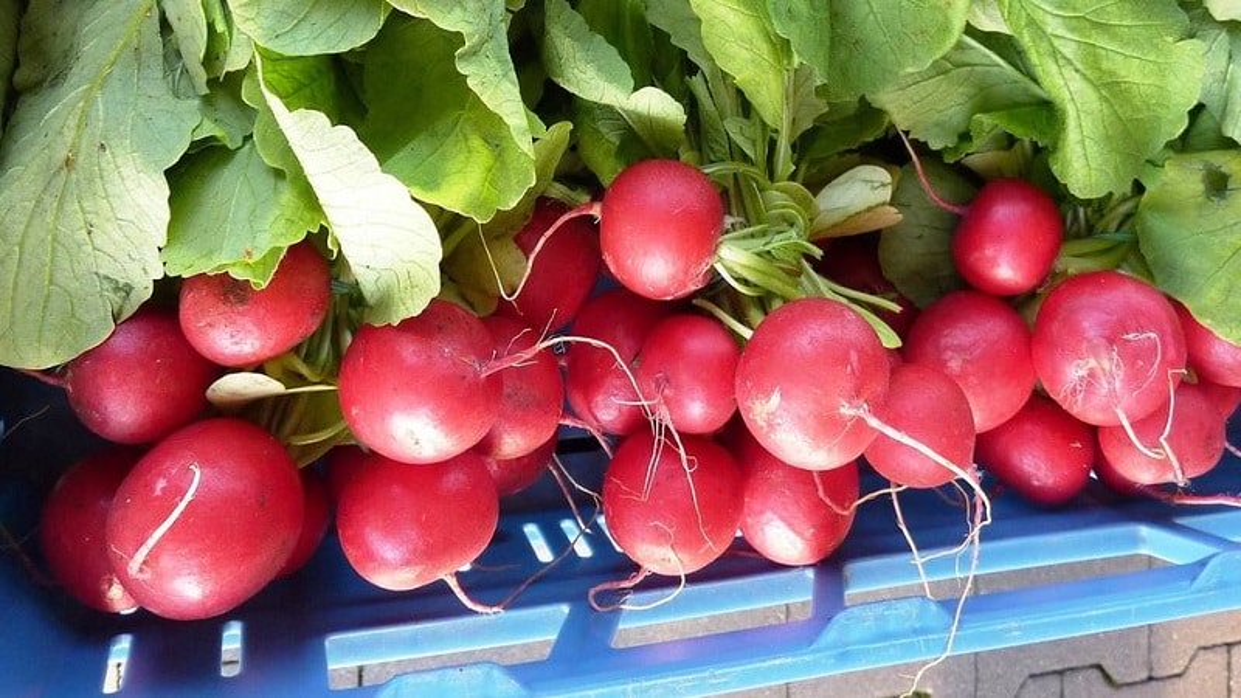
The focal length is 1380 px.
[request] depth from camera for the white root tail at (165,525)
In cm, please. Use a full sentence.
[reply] The image puts the white root tail at (165,525) at a depth of 24.7 cm.
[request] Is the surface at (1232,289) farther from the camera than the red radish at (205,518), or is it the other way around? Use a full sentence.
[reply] Comparing how far the surface at (1232,289) and the red radish at (205,518) are from the camera, the farther is the surface at (1232,289).
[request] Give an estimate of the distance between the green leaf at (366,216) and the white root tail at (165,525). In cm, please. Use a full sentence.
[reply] The vector from the green leaf at (366,216) to the white root tail at (165,525) has a length of 6.8 cm.
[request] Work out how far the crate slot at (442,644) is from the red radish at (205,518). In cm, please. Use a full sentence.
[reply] The estimated distance from the red radish at (205,518) to the crate slot at (442,644) is 6.0 cm.
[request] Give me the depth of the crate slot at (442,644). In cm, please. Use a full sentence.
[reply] The crate slot at (442,644) is at a depth of 28.6 cm.
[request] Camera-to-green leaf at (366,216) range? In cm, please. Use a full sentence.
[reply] Looking through the camera, the green leaf at (366,216) is about 23.6 cm away.
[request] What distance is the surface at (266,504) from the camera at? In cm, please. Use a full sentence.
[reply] The image puts the surface at (266,504) at a depth of 25.7 cm.
